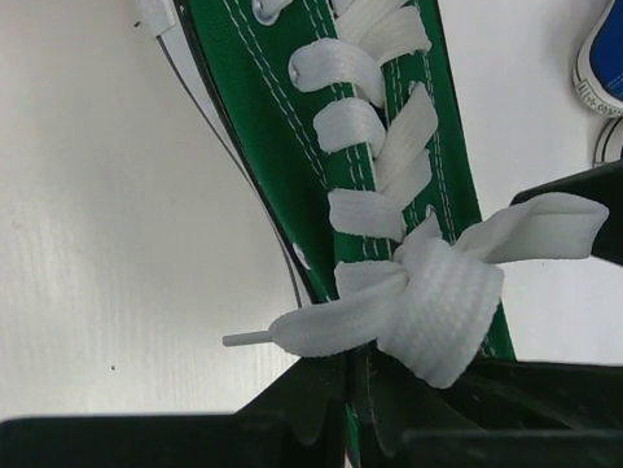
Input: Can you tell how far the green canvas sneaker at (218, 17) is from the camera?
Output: 11.7cm.
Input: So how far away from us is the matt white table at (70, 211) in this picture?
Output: 25.4cm.
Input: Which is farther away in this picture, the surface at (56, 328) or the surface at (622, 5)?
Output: The surface at (622, 5).
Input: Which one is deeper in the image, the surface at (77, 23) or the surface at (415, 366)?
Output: The surface at (77, 23).
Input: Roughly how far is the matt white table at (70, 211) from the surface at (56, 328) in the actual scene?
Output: 5.7cm.
